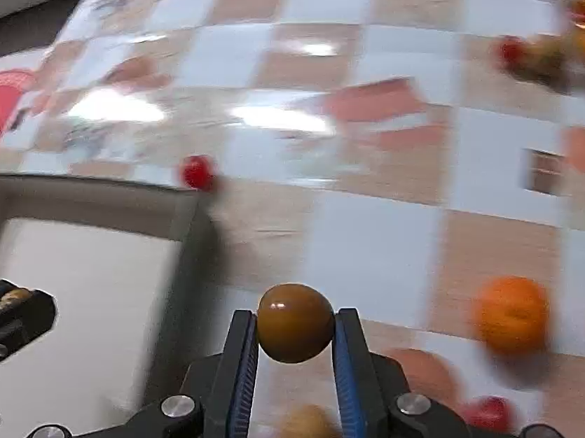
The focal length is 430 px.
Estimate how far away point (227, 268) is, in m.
0.23
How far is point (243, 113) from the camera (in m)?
0.27
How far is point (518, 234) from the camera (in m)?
0.20
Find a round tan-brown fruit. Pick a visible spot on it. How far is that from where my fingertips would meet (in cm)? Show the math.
Where the fingertips would meet: pixel (295, 334), depth: about 12.9 cm
Round tan-brown fruit: pixel (293, 314), depth: about 10.8 cm
Forward = object depth - fingertip depth = 10.8 - 12.9 = -2.1 cm
Right of the fingertips: about -0.1 cm
Down from the fingertips: about -1.1 cm
Straight-line distance = sqrt(forward^2 + right^2 + down^2) = sqrt((-2.1)^2 + (-0.1)^2 + (-1.1)^2) = 2.4 cm
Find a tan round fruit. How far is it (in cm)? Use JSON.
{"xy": [308, 437], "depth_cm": 16.7}
